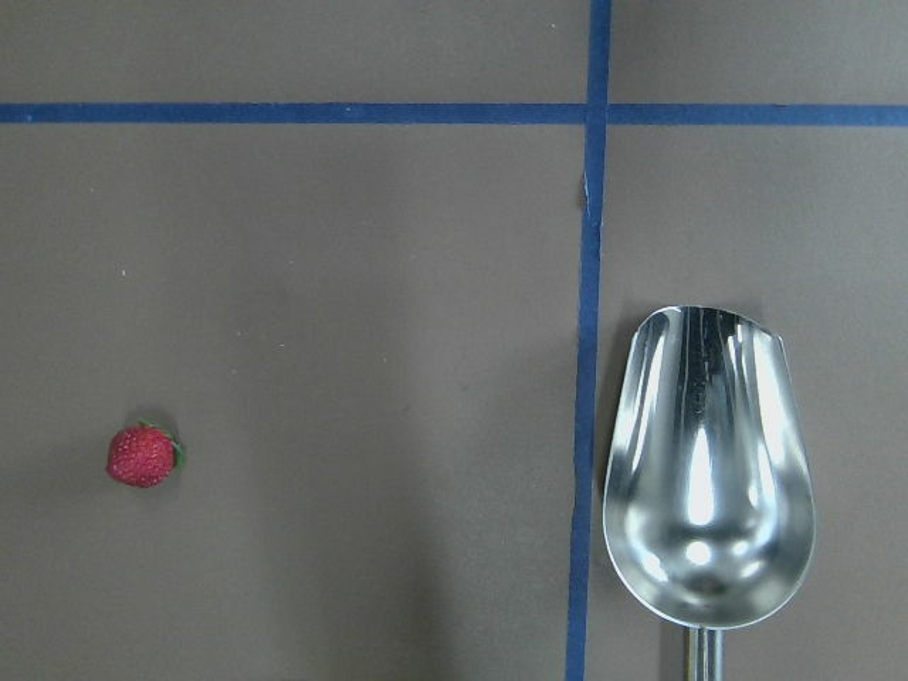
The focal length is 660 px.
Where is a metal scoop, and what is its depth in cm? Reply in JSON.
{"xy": [710, 481], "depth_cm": 32.3}
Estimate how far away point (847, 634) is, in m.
0.348
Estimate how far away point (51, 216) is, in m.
0.339
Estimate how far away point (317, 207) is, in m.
0.333
